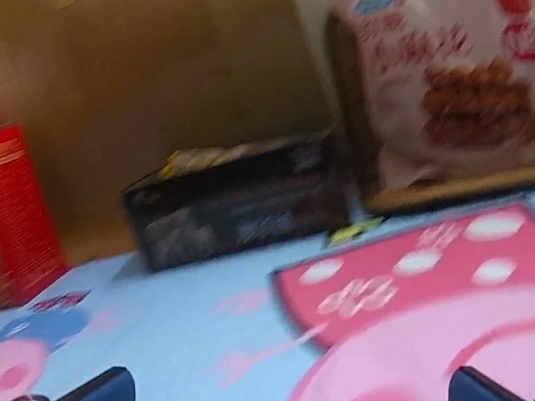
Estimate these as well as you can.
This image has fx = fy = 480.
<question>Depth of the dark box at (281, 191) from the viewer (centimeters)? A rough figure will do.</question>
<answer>41 cm, roughly.</answer>
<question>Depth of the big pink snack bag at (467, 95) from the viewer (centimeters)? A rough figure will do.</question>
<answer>39 cm, roughly.</answer>
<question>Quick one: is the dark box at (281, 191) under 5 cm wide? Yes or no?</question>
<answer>no</answer>
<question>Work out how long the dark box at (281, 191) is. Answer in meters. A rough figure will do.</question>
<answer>About 0.20 m, I think.</answer>
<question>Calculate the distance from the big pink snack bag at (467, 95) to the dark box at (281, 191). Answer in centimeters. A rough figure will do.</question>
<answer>Approximately 19 cm.</answer>
